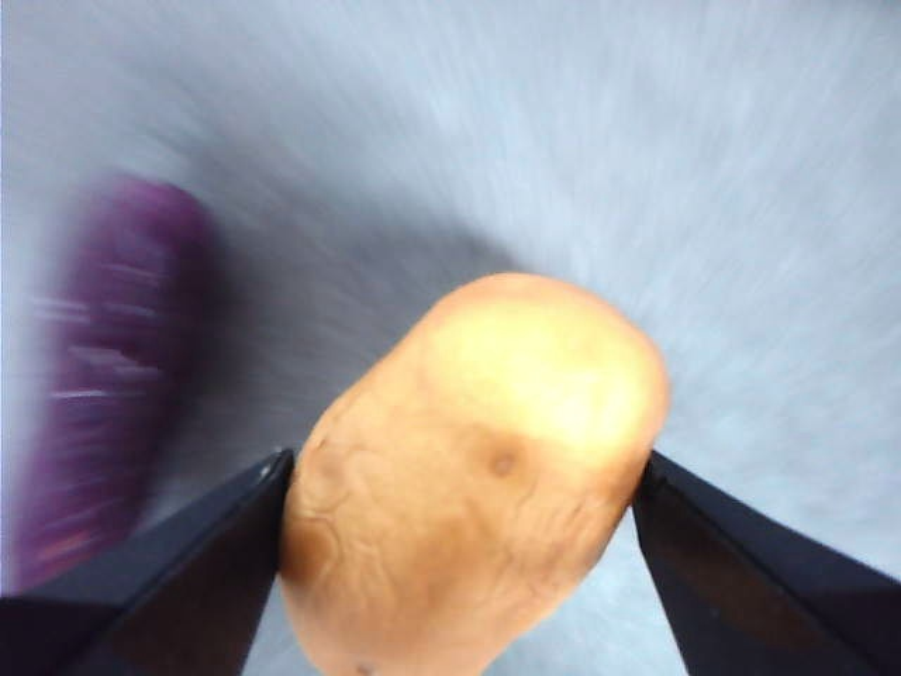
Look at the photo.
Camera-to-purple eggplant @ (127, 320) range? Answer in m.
0.173

